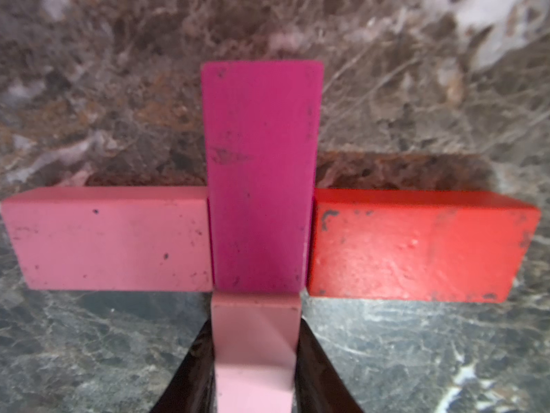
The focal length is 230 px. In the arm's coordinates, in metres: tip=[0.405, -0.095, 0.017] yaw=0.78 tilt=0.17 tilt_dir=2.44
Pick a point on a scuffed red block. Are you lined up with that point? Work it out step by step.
Scuffed red block: at (430, 245)
Going straight down, the gripper lands at: (254, 331)
Gap right in the image ~ 0.051 m
Gap up in the image ~ 0.045 m
Image right, in the arm's axes = (cos(yaw), sin(yaw)) = (cos(0.78), sin(0.78)) = (0.711, 0.703)
Image up, in the arm's axes = (-sin(yaw), cos(yaw)) = (-0.703, 0.711)
Move = gap right * image right + gap up * image up = 0.051 * (0.711, 0.703) + 0.045 * (-0.703, 0.711) = (0.005, 0.068) m
New position = tip + move = (0.405, -0.095) + (0.005, 0.068) = (0.410, -0.027) m
Length of the move = sqrt(0.005**2 + 0.068**2) = 0.068 m
Lined up (within 0.02 m)? 0.068 >= 0.02, so no
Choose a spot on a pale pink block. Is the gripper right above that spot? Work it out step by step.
Pale pink block: at (125, 238)
Going straight down, the gripper lands at: (254, 331)
Gap right in the image ~ -0.037 m
Gap up in the image ~ 0.046 m
Image right, in the arm's axes = (cos(yaw), sin(yaw)) = (cos(0.78), sin(0.78)) = (0.711, 0.703)
Image up, in the arm's axes = (-sin(yaw), cos(yaw)) = (-0.703, 0.711)
Move = gap right * image right + gap up * image up = -0.037 * (0.711, 0.703) + 0.046 * (-0.703, 0.711) = (-0.059, 0.007) m
New position = tip + move = (0.405, -0.095) + (-0.059, 0.007) = (0.346, -0.088) m
Length of the move = sqrt((-0.059)**2 + 0.007**2) = 0.059 m
Lined up (within 0.02 m)? 0.059 >= 0.02, so no
